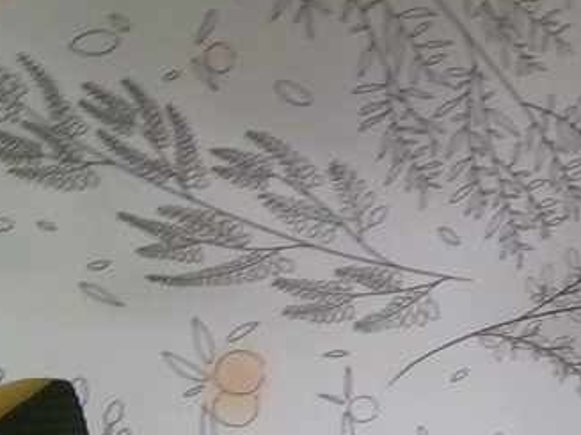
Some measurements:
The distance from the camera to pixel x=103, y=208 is 14.8 centimetres.
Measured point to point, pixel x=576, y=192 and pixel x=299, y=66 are 7.1 centimetres apart.
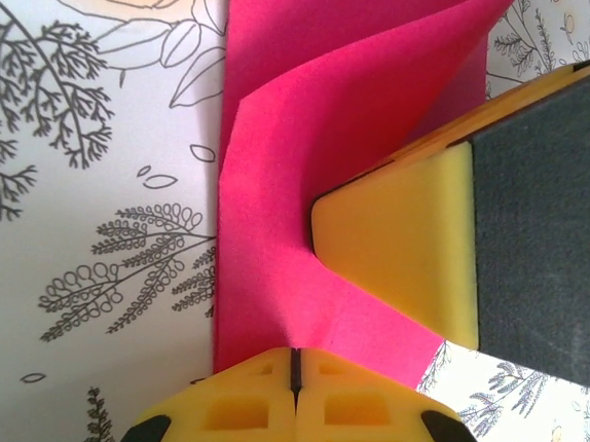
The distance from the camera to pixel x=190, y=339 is 8.1 centimetres.
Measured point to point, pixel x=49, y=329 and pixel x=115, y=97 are 4.1 centimetres apart.
